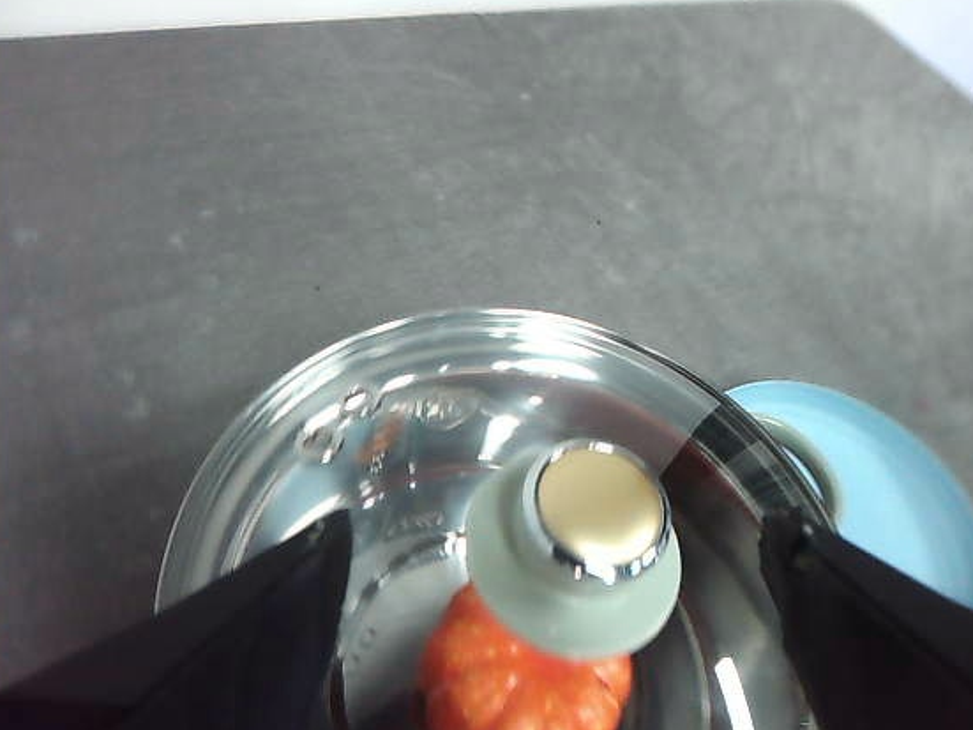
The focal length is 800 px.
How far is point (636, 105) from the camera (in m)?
0.746
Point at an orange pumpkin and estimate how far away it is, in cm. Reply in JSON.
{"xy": [520, 716], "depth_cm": 26.2}
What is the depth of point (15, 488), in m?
0.383
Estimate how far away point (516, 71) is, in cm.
72.9
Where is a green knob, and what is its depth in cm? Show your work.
Location: (590, 536)
Endpoints: (556, 446), (588, 658)
Size in pixels = sqrt((588 - 556)**2 + (658 - 446)**2) = 214 px
True size ~ 6.2 cm
Depth = focal length * true size / size in pixels = 800 * 6.2 / 214 = 23.2 cm
